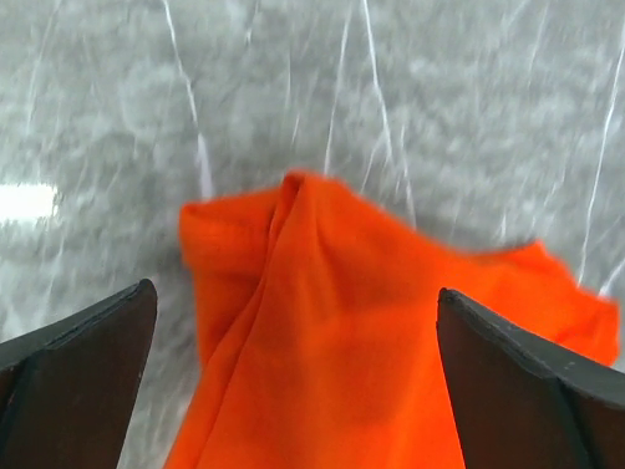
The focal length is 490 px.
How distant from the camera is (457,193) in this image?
0.278 meters

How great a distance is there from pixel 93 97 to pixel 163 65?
32mm

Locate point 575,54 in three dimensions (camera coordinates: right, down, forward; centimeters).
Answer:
(16.8, -11.5, 30.9)

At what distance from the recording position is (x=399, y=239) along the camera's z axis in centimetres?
23.2

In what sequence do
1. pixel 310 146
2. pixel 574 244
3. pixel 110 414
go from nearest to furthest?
pixel 110 414 < pixel 310 146 < pixel 574 244

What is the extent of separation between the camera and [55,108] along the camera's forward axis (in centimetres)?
19.6

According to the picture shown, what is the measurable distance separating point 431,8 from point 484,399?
0.225 meters

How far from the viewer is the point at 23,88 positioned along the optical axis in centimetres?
19.1

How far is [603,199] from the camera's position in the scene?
328 millimetres

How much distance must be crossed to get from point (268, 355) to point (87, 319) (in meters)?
0.110

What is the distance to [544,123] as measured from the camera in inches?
11.89

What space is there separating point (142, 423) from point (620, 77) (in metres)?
0.361

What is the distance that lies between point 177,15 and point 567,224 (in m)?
0.263

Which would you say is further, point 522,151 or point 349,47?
point 522,151

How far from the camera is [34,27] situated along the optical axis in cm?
19.1

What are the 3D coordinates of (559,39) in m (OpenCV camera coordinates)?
(0.155, -0.122, 0.303)

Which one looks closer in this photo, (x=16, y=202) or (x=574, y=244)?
(x=16, y=202)

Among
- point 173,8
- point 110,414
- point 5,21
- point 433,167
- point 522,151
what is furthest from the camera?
point 522,151

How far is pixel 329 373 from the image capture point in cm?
22.0

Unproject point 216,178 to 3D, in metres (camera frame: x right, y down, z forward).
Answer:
(-0.044, -0.025, 0.223)

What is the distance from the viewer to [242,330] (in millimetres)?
215

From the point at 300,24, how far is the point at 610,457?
0.221m
